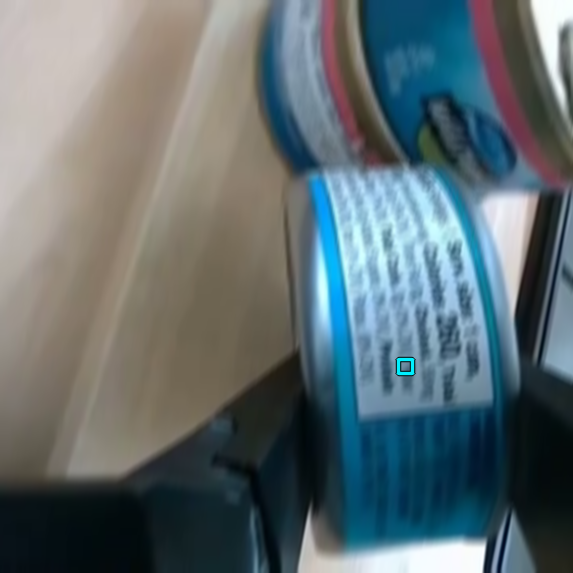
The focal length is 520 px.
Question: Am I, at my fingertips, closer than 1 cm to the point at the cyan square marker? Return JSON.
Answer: {"estimate": false}

